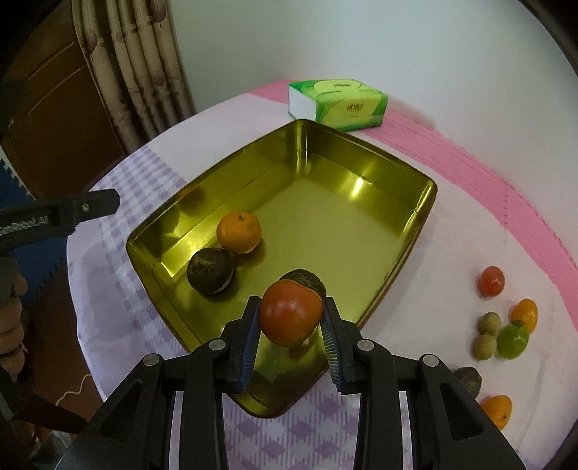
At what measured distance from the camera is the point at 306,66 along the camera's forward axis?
415 mm

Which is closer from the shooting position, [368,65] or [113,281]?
[113,281]

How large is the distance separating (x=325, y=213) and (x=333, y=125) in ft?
0.530

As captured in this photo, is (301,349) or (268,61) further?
(268,61)

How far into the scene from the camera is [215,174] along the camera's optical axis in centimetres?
19.6

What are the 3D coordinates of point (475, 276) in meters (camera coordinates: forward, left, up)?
(0.172, -0.196, -0.033)

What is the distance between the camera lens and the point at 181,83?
0.773 meters

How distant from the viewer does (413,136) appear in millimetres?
307

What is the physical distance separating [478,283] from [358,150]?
0.193 metres

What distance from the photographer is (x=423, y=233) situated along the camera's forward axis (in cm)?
20.3

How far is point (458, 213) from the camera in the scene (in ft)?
0.708

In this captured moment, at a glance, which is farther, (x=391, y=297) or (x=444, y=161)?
(x=444, y=161)

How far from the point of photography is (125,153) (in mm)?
813

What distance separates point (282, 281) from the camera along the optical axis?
0.370ft

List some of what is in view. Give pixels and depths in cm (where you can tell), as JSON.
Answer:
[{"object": "gold tin tray", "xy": [423, 212]}, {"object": "green tissue box", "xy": [338, 104], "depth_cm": 26.0}, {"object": "small red tomato", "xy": [490, 281]}, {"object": "green fruit", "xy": [512, 340]}]

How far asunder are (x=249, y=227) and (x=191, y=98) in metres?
1.113

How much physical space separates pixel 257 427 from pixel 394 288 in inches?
6.18

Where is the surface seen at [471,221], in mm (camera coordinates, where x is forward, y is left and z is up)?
(209, -227, 30)
